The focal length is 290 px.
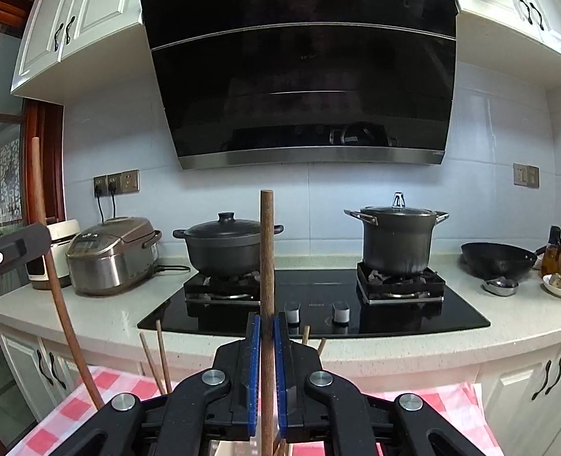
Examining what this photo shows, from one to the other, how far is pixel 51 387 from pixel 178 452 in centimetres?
100.1

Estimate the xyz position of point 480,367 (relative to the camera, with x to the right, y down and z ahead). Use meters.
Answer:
(0.424, 0.277, 0.440)

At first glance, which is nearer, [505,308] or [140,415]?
[140,415]

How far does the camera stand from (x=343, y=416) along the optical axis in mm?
58

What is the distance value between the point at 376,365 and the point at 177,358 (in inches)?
14.36

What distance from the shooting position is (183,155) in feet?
3.000

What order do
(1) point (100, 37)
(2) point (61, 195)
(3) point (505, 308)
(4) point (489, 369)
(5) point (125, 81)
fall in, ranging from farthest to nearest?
(2) point (61, 195) > (5) point (125, 81) > (1) point (100, 37) > (3) point (505, 308) > (4) point (489, 369)

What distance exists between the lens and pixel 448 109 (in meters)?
0.737

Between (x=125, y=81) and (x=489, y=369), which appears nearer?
(x=489, y=369)

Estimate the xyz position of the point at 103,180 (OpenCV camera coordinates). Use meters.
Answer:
(-0.772, -0.223, 1.082)

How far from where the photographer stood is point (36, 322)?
54.1cm

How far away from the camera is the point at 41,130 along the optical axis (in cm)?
100.5

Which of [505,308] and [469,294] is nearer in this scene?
[505,308]

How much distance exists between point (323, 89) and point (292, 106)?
0.351 feet

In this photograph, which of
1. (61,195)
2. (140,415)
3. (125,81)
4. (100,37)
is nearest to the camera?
(140,415)

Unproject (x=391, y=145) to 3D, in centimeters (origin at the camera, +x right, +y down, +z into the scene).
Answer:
(35.8, -26.8, 85.1)

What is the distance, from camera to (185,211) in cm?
106.9

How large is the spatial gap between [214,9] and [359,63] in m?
0.429

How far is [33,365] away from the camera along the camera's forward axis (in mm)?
584

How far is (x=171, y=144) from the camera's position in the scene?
3.397 feet

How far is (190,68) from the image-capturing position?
72.8cm

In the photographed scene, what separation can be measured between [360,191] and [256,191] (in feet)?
1.219

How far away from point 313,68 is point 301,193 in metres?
0.443
